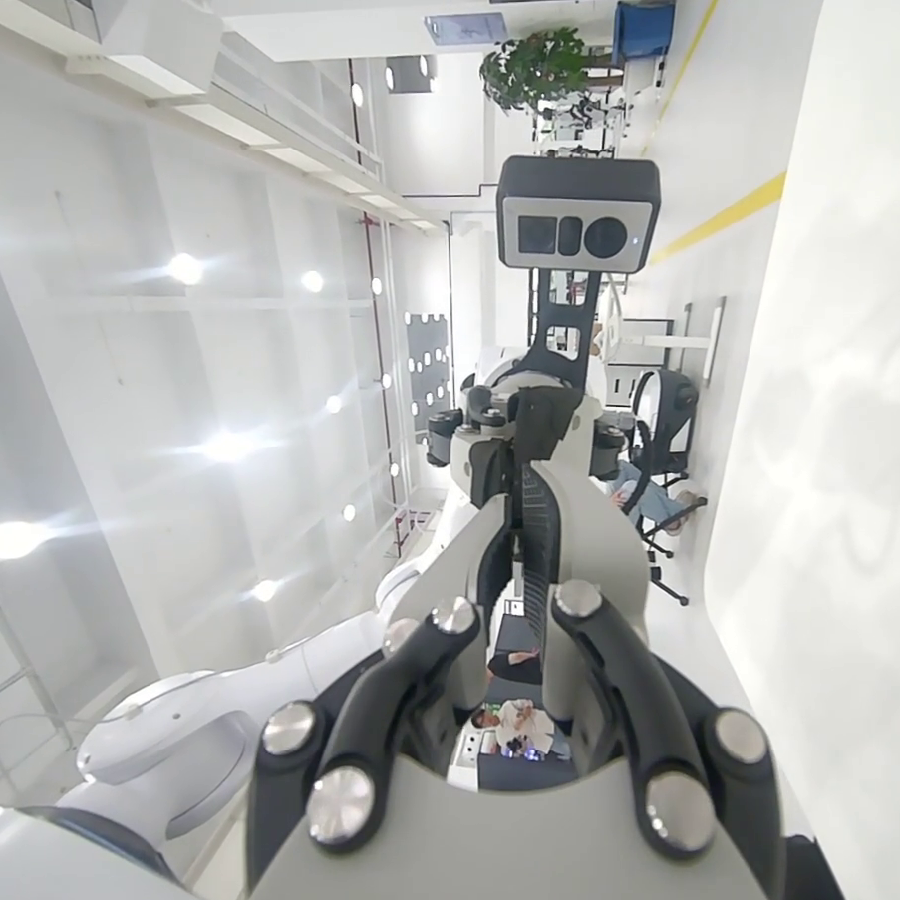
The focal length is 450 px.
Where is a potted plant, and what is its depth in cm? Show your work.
Position in the image: (544, 67)
Edge pixels: (485, 87), (589, 56)
Size in pixels = √((589 − 485)² + (87 − 56)²) = 109 px
Physical size ≈ 104.5 cm
Distance = focal length × physical size ÷ size in pixels = 450 × 104.5 ÷ 109 = 431.4 cm
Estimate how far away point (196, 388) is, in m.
4.12
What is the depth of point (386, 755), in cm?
6.4
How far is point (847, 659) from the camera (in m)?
0.26
